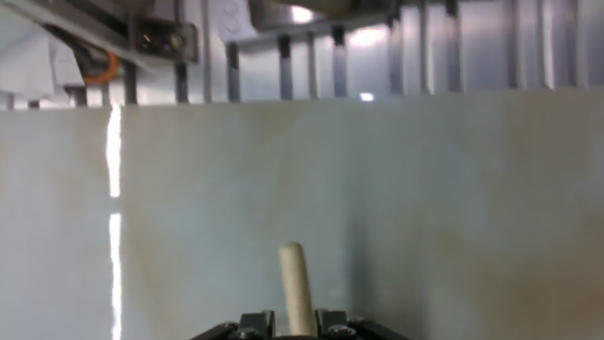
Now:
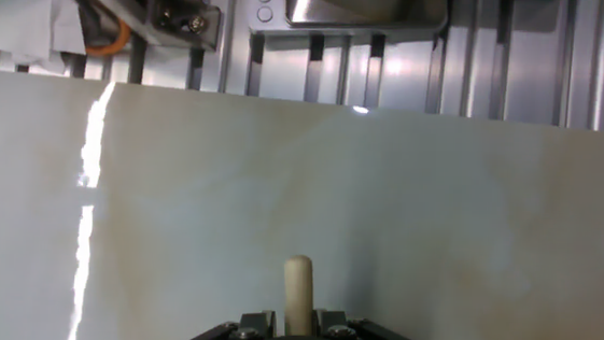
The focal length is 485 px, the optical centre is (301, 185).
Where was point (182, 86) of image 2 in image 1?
[172, 100]
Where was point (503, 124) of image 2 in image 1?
[460, 95]
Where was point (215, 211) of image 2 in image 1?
[217, 205]
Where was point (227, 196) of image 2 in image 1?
[225, 190]
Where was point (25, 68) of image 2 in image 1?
[36, 104]
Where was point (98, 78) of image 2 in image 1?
[99, 102]
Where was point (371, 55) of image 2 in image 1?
[334, 45]
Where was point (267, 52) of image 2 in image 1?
[242, 57]
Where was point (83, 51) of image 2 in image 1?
[82, 82]
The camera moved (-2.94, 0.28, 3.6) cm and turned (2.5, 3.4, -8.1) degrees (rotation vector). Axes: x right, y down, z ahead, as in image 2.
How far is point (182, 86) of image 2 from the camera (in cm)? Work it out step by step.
Same point in image 1: (172, 100)
Lens distortion: small
Without the rotation = (172, 100) rotated by (-2.5, -3.4, 8.1) degrees = (154, 101)
Shift in x = 154 - 182 = -28 px
Pixels from centre = 154 - 301 = -147 px
Depth = (focal length × move right - pixels from centre × move ahead) / shift = (485 × (-2.94) - (-147) × 3.6) / (-28) = (-1425.9 - (-529.2)) / (-28) = -896.7 / (-28) = 32.0 cm
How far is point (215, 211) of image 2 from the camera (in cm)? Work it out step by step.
Same point in image 1: (217, 205)
Lens distortion: small
Without the rotation = (217, 205) rotated by (-2.5, -3.4, 8.1) degrees = (183, 212)
Shift in x = 183 - 215 = -32 px
Pixels from centre = 183 - 301 = -118 px
Depth = (focal length × move right - pixels from centre × move ahead) / shift = (485 × (-2.94) - (-118) × 3.6) / (-32) = (-1425.9 - (-424.8)) / (-32) = -1001.1 / (-32) = 31.3 cm
